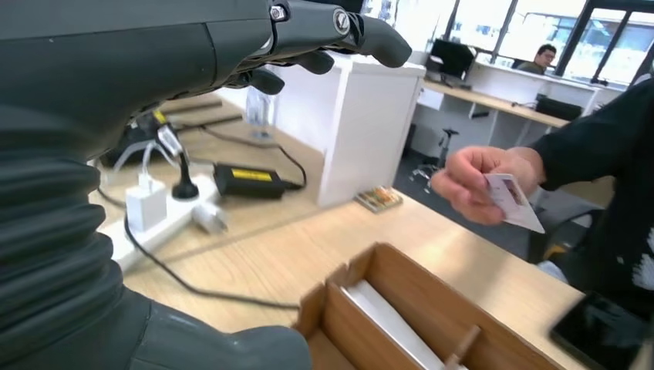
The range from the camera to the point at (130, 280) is 33.9 cm.
